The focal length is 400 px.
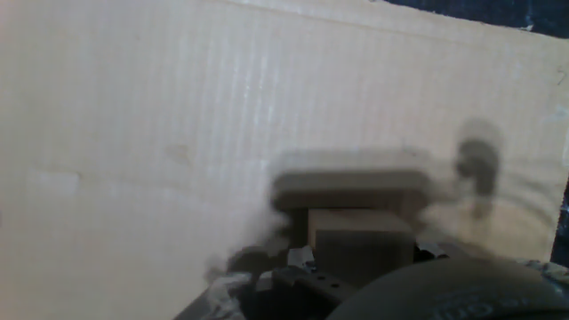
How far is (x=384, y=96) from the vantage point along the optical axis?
0.242 metres

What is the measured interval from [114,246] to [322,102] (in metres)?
0.152

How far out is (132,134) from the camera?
237 mm

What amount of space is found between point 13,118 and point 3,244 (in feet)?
0.247

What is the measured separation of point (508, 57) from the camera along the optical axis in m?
0.243

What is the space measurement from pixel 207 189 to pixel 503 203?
0.603 ft

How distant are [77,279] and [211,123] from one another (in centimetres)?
12.5

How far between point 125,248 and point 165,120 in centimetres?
8.1

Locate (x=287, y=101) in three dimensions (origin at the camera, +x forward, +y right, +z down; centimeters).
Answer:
(24.0, -0.2, -3.6)

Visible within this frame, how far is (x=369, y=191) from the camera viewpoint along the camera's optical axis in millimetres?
248

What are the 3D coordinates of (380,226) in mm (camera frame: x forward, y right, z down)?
(180, 40, 28)

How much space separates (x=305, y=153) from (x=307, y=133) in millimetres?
12

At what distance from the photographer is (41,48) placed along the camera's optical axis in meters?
0.230

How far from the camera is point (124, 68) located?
23.3 centimetres

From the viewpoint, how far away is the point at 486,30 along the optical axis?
241 millimetres

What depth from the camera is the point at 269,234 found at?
248 mm

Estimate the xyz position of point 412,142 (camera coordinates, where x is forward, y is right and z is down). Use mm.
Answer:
(246, 75, -12)

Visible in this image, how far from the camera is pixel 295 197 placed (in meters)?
0.246
